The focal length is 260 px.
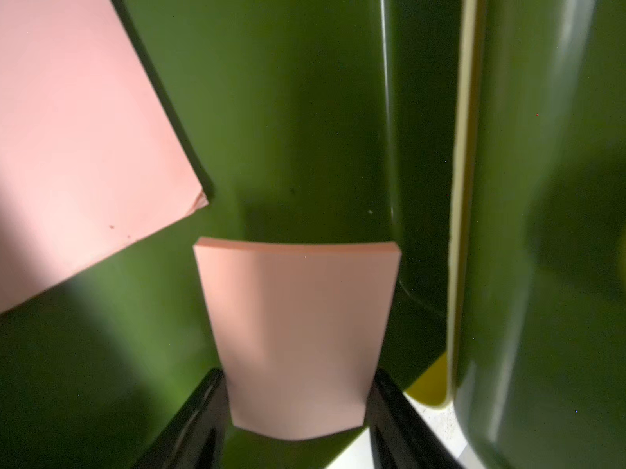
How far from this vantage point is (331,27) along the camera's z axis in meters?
0.105

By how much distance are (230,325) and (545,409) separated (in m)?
0.082

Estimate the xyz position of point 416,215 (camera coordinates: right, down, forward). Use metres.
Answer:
(0.056, -0.010, 0.150)

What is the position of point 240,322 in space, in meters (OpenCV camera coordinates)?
(-0.021, 0.024, 0.075)

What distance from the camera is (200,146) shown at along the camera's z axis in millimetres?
87

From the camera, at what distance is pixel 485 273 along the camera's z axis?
68 millimetres

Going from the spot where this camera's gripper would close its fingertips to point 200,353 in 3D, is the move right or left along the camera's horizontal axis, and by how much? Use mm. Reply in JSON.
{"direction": "left", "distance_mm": 42}

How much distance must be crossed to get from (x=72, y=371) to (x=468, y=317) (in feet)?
0.418

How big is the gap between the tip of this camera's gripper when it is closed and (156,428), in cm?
6.7

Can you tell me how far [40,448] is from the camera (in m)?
0.084

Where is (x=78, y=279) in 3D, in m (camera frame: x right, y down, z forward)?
(-0.073, 0.013, 0.077)

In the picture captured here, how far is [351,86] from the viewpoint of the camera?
0.388 feet

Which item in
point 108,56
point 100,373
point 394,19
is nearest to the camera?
point 108,56

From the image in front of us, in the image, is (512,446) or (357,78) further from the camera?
(357,78)

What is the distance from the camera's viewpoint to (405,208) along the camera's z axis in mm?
153

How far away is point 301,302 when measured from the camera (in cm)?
7.3

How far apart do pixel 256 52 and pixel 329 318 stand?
0.282 feet

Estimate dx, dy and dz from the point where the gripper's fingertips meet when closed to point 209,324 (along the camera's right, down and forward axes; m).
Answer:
(-0.037, -0.014, 0.014)

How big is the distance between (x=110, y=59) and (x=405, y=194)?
0.136m

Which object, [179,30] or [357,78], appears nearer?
[179,30]

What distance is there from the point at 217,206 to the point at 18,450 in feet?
0.329

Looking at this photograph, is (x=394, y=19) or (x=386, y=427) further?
(x=394, y=19)

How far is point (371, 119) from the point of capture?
0.131m

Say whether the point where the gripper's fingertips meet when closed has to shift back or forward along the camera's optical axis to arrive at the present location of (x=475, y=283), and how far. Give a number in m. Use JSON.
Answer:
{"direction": "back", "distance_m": 0.023}

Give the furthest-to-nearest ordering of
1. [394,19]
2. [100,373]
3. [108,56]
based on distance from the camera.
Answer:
1. [394,19]
2. [100,373]
3. [108,56]

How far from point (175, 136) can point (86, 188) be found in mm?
28

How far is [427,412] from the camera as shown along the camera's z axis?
314 mm
